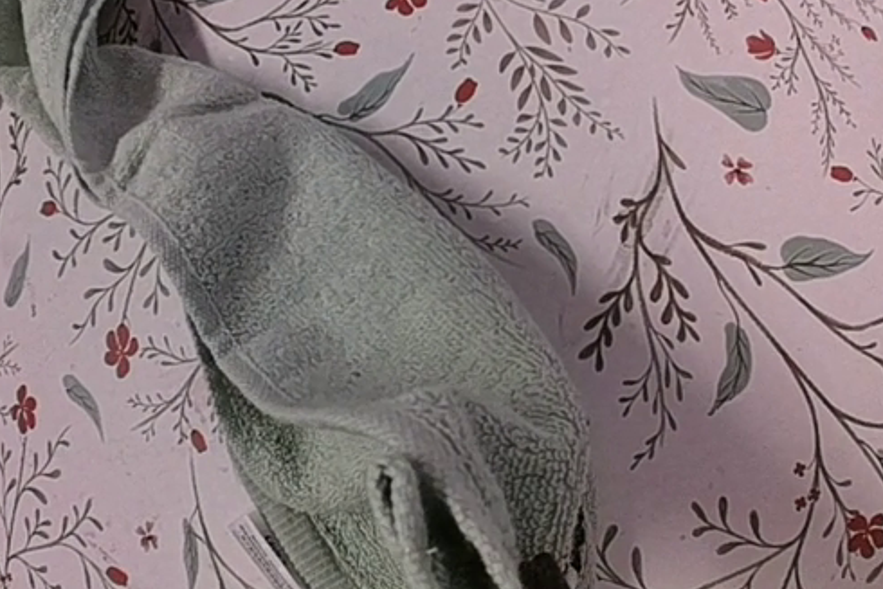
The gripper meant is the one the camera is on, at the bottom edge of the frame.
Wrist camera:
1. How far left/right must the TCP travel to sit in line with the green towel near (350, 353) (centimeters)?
From here, 3.5 cm left.
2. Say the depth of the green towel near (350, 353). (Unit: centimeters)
Its depth is about 15.4 cm.
